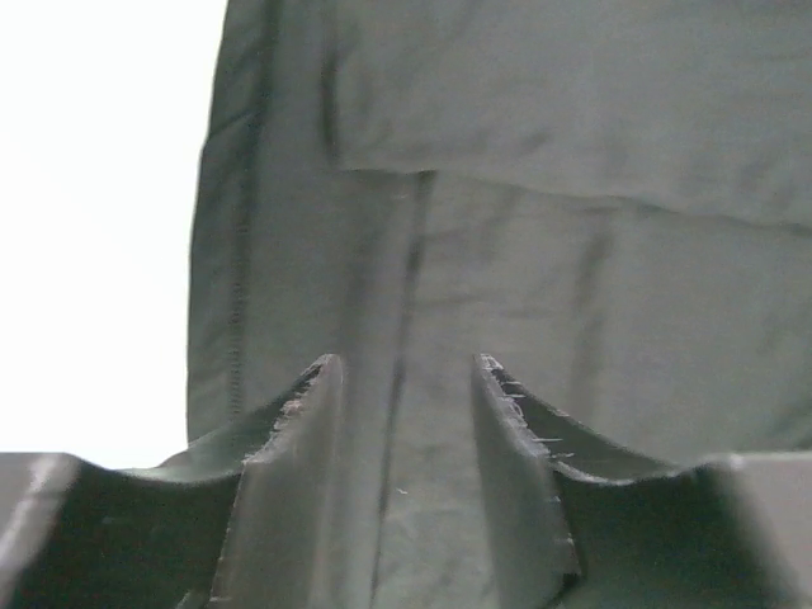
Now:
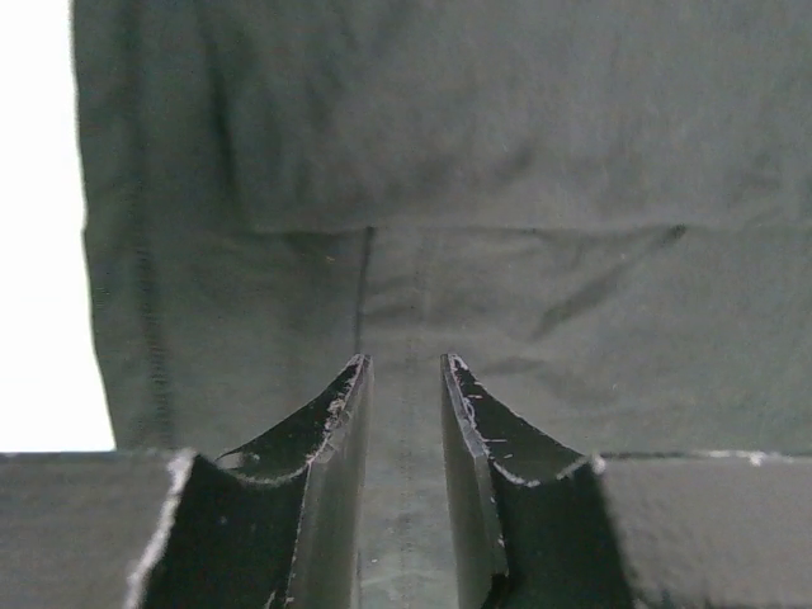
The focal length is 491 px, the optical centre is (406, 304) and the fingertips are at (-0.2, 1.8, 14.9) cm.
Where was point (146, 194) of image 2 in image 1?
[260, 124]
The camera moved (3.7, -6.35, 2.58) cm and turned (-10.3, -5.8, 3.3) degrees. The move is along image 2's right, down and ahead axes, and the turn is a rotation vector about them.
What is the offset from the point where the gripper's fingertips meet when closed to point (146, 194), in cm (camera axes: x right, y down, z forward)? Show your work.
Same point in image 1: (260, 124)
Lens distortion: small
With the camera's turn undone = (260, 124) rotated by (10.3, 5.8, -3.3) degrees = (290, 30)
Shift in y = 30 - 194 = -164 px
Pixels from centre = 30 - 304 = -274 px
Depth = (focal length · move down - pixels from centre · move ahead) / shift = (491 · (-6.35) - (-274) · 2.58) / (-164) = (-3117.85 - (-706.92)) / (-164) = -2410.93 / (-164) = 14.7 cm
Right of the camera = (x - centre x) · depth / focal length = (146 - 406) · 14.7 / 491 = -7.8 cm
Down from the camera = (y - centre y) · depth / focal length = (194 - 304) · 14.7 / 491 = -3.3 cm
Offset = (right, down, depth) - fingertips = (-7.8, -3.3, 14.7) - (-0.2, 1.8, 14.9) = (-7.6, -5.1, -0.2) cm
Between the fingers? no
